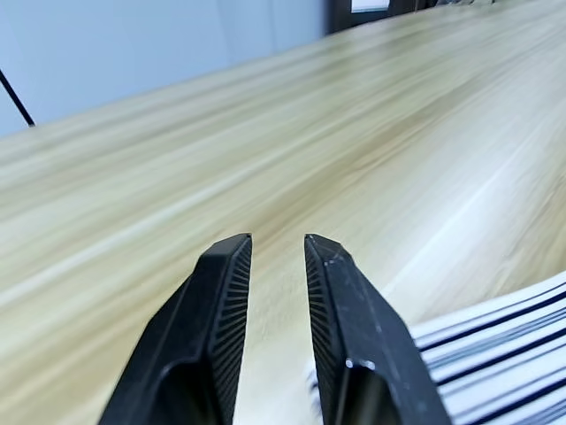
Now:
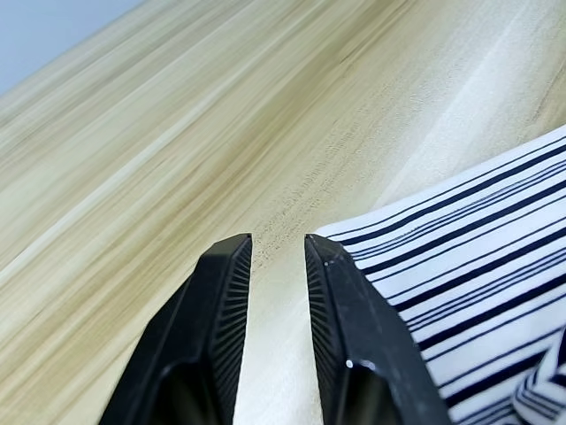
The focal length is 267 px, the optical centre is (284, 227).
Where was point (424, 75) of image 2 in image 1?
[423, 198]
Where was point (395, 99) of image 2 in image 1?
[398, 212]
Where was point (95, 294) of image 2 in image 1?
[100, 332]
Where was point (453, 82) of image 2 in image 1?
[446, 210]
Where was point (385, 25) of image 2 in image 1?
[396, 148]
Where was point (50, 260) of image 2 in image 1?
[63, 288]
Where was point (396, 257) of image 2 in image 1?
hidden
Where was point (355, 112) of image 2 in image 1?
[363, 215]
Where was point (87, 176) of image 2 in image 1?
[117, 215]
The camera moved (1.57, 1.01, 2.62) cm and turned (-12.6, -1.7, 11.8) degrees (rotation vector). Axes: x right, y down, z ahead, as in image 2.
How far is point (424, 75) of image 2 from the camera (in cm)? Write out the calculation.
Same point in image 1: (423, 198)
Lens distortion: small
With the camera's turn undone = (423, 198) rotated by (12.6, 1.7, -11.8) degrees = (426, 104)
Shift in y = 104 - 75 = 29 px
Pixels from centre = 104 - 227 = -123 px
Depth = (focal length * move down - pixels from centre * move ahead) / shift = (267 * 1.01 - (-123) * 2.62) / 29 = (269.67 - (-322.26)) / 29 = 591.93 / 29 = 20.4 cm
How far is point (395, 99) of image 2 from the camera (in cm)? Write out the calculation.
Same point in image 1: (398, 212)
Lens distortion: small
With the camera's turn undone = (398, 212) rotated by (12.6, 1.7, -11.8) degrees = (401, 125)
Shift in y = 125 - 99 = 26 px
Pixels from centre = 125 - 227 = -102 px
Depth = (focal length * move down - pixels from centre * move ahead) / shift = (267 * 1.01 - (-102) * 2.62) / 26 = (269.67 - (-267.24)) / 26 = 536.91 / 26 = 20.7 cm
